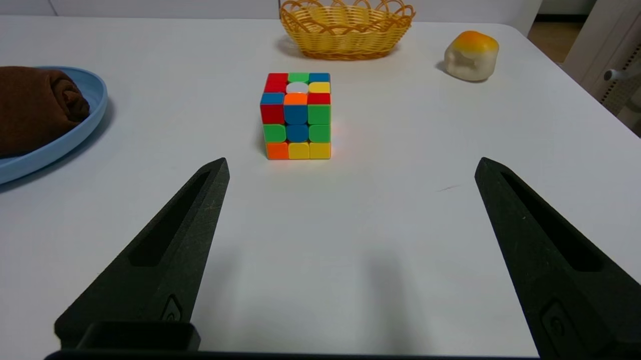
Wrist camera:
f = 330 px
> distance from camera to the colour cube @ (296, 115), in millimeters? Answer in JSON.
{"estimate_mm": 260}
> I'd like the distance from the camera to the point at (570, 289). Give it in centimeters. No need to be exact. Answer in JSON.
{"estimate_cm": 7}
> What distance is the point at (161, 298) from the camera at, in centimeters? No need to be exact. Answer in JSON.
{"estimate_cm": 7}
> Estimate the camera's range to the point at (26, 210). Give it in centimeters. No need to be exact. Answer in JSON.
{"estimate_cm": 25}
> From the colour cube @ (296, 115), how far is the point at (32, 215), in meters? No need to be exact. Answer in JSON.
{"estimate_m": 0.21}
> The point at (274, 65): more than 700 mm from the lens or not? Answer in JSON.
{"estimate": false}
